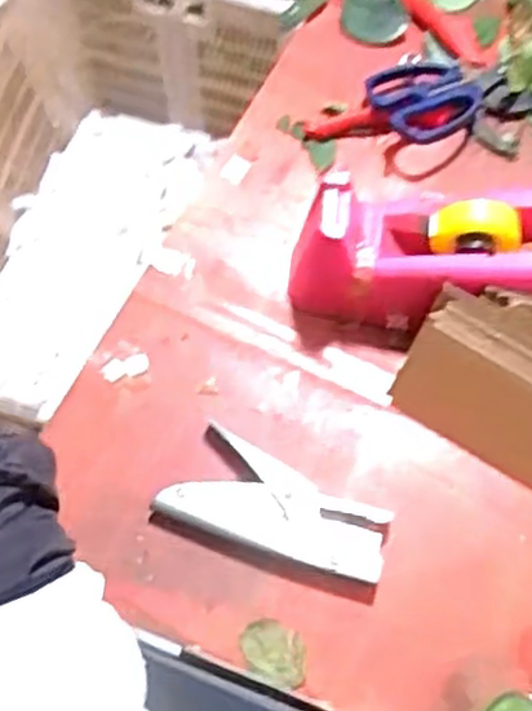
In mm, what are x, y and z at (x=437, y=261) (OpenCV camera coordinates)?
(110, -60, 542)

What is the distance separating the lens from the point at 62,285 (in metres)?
1.420

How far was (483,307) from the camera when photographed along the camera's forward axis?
1.757 ft

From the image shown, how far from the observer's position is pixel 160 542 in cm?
56.2

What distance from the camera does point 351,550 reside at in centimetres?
53.2

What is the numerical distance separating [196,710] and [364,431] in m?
0.228

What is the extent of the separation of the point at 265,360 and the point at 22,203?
943 mm

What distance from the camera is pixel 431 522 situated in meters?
0.561

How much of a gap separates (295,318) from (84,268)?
0.868m

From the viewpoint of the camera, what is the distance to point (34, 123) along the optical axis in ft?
4.931

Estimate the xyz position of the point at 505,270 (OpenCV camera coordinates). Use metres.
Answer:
(0.151, -0.053, 0.527)

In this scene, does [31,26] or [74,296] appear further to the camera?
[74,296]

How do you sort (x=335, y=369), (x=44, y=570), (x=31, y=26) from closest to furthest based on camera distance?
(x=44, y=570) < (x=335, y=369) < (x=31, y=26)

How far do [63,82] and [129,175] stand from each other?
0.601 ft

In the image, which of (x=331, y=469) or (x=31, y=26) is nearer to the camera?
(x=331, y=469)

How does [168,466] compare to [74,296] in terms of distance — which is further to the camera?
[74,296]

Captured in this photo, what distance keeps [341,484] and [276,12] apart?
3.007 ft

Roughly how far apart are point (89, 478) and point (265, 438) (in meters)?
0.122

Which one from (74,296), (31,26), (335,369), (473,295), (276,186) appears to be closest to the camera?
(473,295)

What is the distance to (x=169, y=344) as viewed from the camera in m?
0.603

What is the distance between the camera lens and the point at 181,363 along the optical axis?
0.599 metres

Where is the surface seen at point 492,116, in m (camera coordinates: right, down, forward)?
(0.177, -0.185, 0.657)

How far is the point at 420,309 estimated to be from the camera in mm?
579
